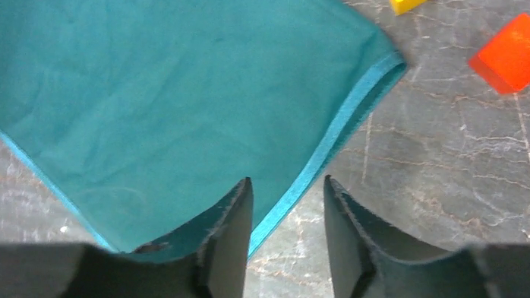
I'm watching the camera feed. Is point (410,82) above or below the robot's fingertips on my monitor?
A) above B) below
A)
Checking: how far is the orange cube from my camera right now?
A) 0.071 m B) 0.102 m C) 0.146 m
C)
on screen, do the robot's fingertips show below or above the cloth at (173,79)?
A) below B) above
A)
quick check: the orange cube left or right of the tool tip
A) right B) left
A)
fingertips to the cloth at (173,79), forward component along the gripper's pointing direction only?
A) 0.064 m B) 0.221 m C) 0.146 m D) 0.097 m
D)
